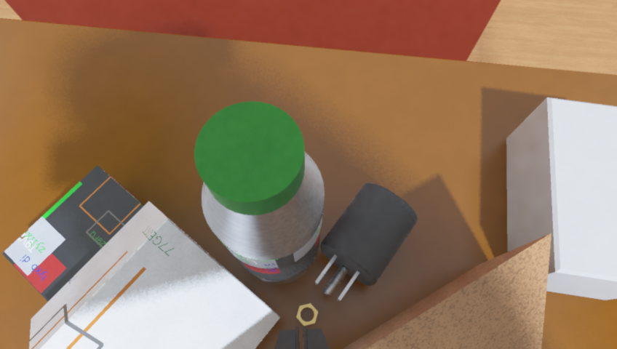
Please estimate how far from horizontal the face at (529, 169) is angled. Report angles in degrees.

90

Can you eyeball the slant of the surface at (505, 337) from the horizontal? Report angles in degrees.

56

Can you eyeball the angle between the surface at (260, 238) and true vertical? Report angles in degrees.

20

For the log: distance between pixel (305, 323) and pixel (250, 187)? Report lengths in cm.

12.2

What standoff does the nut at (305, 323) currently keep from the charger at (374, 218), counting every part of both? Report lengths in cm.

1.0

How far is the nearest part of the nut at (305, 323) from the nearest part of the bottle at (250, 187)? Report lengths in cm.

1.3

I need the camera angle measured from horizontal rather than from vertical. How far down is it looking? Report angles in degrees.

69

